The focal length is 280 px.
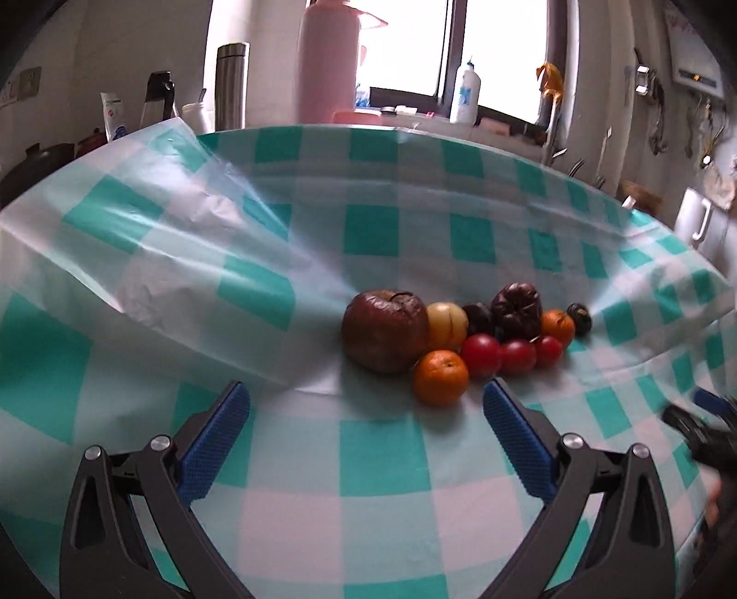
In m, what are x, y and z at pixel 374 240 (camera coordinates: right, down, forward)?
(0.007, -0.064, 0.282)

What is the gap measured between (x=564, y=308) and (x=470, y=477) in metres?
0.257

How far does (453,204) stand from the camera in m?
0.300

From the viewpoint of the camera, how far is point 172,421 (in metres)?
0.121

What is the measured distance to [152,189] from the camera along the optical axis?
0.146m

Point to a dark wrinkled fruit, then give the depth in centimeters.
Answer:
(516,310), 22.9 centimeters

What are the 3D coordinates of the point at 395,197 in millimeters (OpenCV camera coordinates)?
(30, -114, 292)

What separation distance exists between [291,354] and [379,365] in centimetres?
6.3

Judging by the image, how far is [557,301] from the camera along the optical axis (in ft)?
0.976

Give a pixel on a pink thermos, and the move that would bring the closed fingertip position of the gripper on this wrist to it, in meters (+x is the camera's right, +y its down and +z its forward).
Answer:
(328, 60), offset (-0.072, -0.484, 0.250)

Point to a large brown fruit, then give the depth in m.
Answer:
[385,337], 0.189 m

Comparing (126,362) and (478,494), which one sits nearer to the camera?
(126,362)

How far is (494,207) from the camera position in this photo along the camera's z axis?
12.16 inches

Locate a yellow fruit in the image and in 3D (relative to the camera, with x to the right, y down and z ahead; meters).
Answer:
(446,325), at (0.063, 0.018, 0.221)

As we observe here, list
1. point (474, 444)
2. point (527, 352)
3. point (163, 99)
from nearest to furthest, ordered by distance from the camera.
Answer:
point (474, 444) < point (527, 352) < point (163, 99)

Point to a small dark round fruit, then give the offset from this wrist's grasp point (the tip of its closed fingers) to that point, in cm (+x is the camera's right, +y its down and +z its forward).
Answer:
(579, 318), offset (25.5, -1.6, 14.0)

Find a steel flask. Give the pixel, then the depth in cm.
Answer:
(231, 85), 36.8 cm

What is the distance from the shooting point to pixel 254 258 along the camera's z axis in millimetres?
203

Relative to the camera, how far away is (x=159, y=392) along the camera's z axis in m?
0.117

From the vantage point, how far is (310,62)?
14.78 inches

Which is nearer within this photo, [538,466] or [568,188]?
[538,466]

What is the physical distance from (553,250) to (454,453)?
0.295m

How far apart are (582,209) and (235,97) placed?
0.641 metres
